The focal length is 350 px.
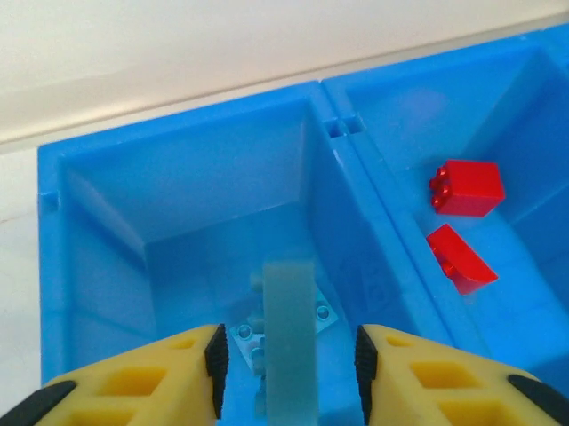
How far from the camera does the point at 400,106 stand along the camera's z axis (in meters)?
0.220

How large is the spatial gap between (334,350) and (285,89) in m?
0.168

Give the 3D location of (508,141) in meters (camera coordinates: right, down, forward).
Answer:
(0.164, -0.052, 0.253)

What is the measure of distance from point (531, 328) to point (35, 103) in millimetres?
443

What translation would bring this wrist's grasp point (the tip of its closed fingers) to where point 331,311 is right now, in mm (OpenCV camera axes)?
(30, 33, 145)

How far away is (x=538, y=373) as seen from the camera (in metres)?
0.228

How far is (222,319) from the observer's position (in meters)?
0.242

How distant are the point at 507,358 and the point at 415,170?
0.153 metres

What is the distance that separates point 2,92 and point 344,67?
0.324 metres

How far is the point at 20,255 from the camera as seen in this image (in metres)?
0.264

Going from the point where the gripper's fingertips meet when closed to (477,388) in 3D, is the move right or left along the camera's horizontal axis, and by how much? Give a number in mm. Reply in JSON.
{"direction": "right", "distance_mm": 32}

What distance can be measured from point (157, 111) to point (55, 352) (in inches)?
10.30

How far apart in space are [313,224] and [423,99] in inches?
4.36

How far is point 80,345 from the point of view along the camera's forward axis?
139 mm

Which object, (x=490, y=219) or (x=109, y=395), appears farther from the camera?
(x=490, y=219)

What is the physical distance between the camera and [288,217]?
0.898 ft

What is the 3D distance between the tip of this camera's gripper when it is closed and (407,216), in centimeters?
9.0

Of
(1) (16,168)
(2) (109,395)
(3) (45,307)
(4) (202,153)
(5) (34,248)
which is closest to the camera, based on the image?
(2) (109,395)

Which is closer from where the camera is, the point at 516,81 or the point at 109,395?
the point at 109,395

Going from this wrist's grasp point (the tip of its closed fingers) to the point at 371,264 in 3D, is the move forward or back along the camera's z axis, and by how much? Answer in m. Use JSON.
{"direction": "forward", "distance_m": 0.075}

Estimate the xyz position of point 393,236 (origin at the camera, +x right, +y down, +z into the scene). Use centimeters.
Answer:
(4.8, 1.1, 15.4)

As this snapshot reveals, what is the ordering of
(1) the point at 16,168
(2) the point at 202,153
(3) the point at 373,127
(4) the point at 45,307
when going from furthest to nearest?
(1) the point at 16,168, (3) the point at 373,127, (2) the point at 202,153, (4) the point at 45,307

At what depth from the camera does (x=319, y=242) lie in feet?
0.824

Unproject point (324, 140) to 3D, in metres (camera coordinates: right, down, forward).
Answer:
(0.020, -0.037, 0.182)

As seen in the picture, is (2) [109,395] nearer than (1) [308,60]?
Yes

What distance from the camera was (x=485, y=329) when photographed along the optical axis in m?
0.241

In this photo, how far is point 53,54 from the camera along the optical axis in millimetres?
283
